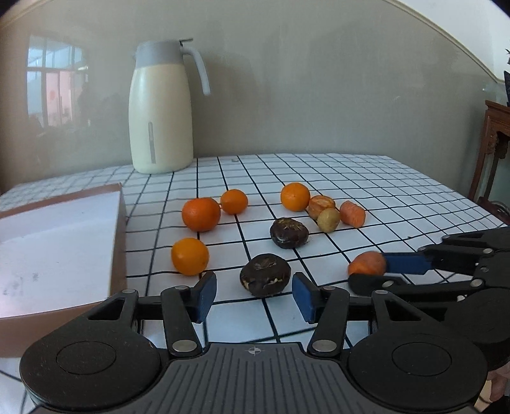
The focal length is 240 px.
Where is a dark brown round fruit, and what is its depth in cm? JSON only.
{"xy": [266, 273], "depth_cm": 17.5}
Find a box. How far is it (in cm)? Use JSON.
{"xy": [62, 246], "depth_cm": 21.5}
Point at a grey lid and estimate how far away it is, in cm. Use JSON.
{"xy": [151, 53], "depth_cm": 33.4}
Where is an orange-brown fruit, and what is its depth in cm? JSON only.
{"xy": [369, 262], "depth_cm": 18.0}
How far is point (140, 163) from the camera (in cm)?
42.5
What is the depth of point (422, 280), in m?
0.191
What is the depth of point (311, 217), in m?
0.299
